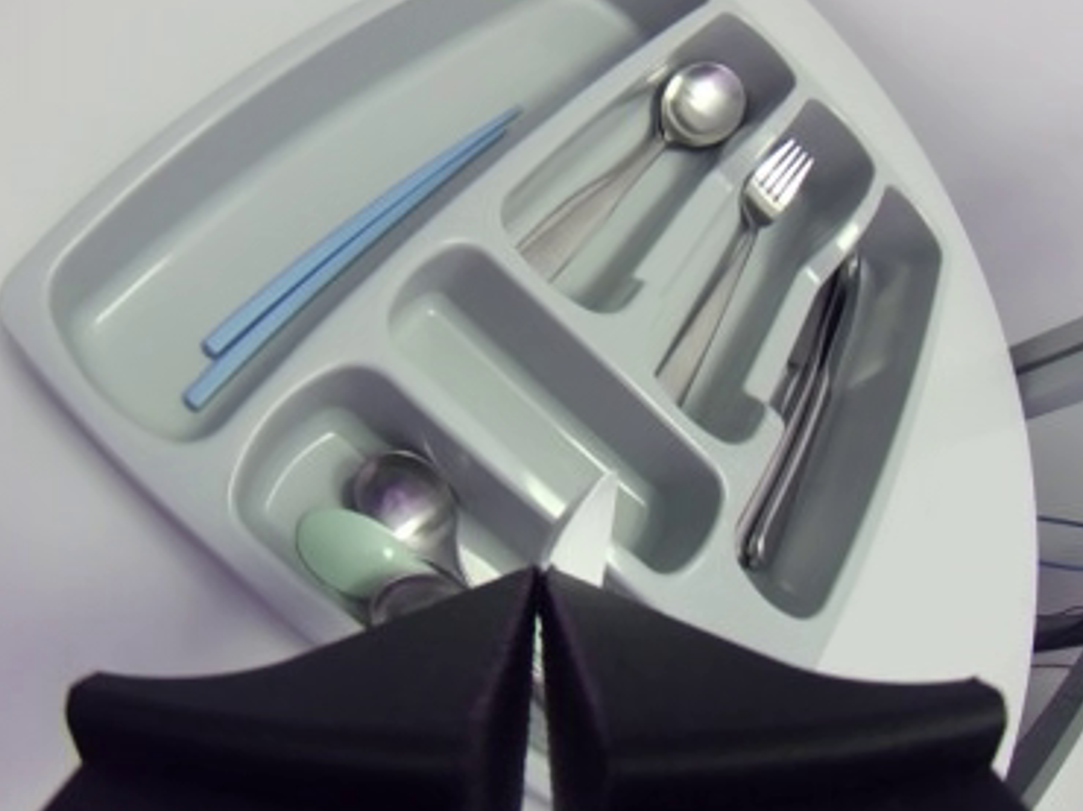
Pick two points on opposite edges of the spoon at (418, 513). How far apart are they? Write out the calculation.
Actual size ≈ 2.4 cm
Edges: (401, 539), (445, 477)
Size in pixels = sqrt((445 - 401)^2 + (539 - 477)^2) = 76 px
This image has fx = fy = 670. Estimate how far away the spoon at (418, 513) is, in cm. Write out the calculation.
Distance = focal length * actual size / size in pixels = 670 * 2.4 / 76 = 21.2 cm
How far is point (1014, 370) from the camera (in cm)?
49.5
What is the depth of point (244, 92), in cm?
17.9
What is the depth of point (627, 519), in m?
0.234
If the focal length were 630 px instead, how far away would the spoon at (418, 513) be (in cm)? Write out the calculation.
Distance = focal length * actual size / size in pixels = 630 * 2.4 / 76 = 19.9 cm
